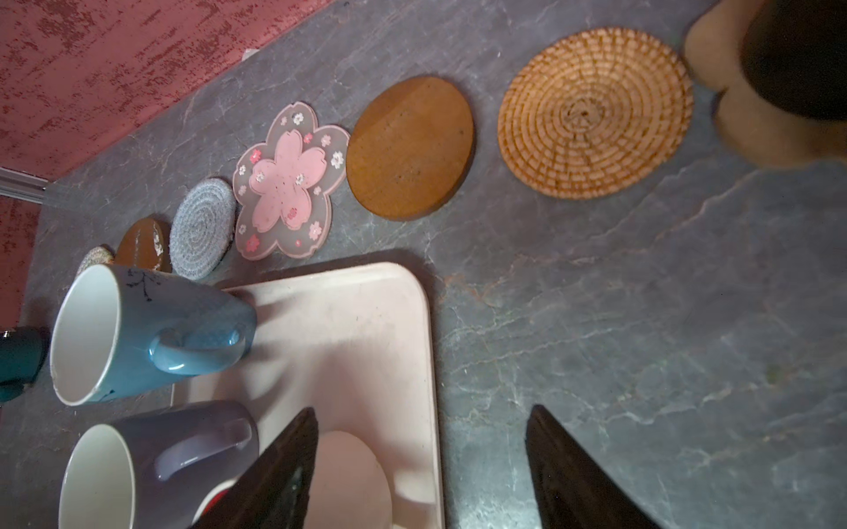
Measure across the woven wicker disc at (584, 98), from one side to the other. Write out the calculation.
Actual size ~ 10.6 cm
Edge pixels: (551, 46), (638, 182)
Size in the image = sqrt((638 - 551)**2 + (182 - 46)**2) = 161 px
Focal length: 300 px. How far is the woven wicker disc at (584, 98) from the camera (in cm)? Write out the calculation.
Depth = focal length * actual size / size in the image = 300 * 10.6 / 161 = 19.8 cm
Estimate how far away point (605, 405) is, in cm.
16.4
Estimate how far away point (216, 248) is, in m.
0.311
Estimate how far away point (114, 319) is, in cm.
21.2
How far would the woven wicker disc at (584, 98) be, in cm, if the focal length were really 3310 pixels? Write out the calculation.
Depth = focal length * actual size / size in the image = 3310 * 10.6 / 161 = 217.9 cm
